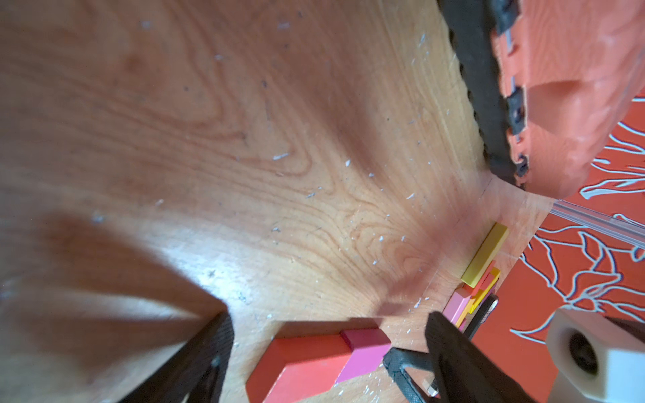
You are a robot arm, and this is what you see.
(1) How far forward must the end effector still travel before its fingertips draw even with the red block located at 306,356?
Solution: It's 0.01 m.
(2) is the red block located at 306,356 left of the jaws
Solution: yes
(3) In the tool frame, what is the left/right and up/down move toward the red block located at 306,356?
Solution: It's 0.01 m left and 0.04 m down in the gripper's frame.
